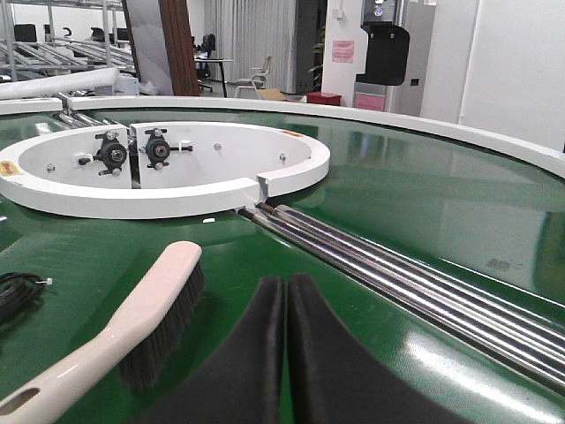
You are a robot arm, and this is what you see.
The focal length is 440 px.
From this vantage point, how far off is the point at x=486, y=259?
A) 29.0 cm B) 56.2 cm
B) 56.2 cm
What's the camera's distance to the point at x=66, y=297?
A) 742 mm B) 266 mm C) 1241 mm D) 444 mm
D) 444 mm
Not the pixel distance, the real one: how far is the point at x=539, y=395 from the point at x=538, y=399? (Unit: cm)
0.5 cm.
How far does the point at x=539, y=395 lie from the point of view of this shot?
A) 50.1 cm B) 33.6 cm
B) 33.6 cm
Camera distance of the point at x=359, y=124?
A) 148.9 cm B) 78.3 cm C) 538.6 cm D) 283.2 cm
A) 148.9 cm
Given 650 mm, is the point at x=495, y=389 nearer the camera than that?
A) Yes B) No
A) Yes
